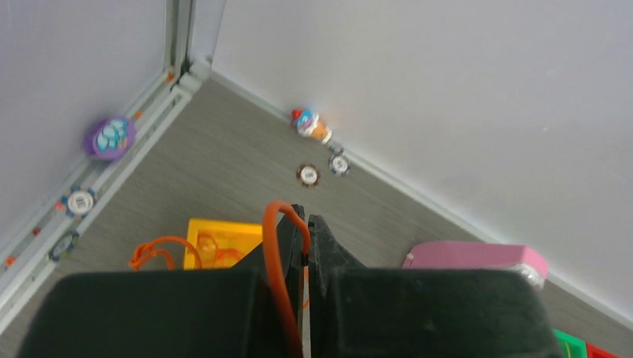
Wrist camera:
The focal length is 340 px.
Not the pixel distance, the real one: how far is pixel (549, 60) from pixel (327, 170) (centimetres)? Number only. 32.5
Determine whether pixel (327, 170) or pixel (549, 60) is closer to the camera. pixel (549, 60)
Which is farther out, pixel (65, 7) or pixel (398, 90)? pixel (398, 90)
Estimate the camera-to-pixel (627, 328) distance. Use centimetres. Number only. 71.1
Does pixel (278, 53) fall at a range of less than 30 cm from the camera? No
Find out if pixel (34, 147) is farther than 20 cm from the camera Yes
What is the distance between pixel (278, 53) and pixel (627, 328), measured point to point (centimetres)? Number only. 89.7
